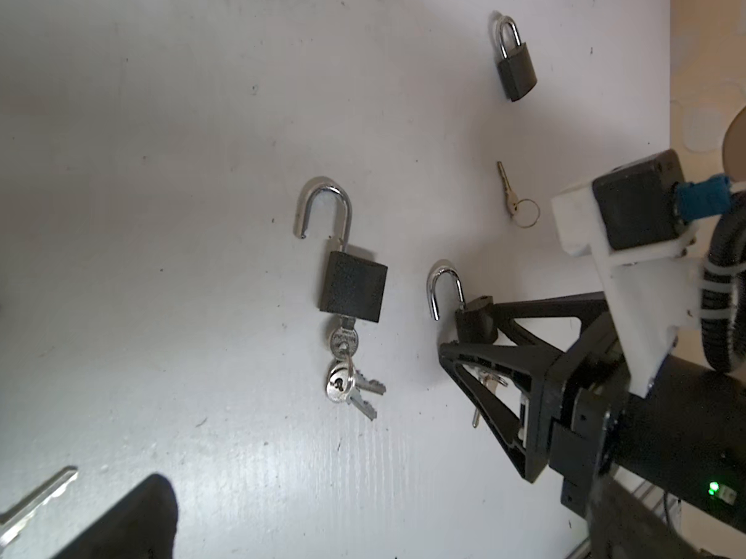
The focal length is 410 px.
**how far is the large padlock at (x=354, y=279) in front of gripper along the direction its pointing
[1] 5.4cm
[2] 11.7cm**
2

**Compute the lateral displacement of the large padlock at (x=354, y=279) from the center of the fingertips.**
Left by 1.2cm.

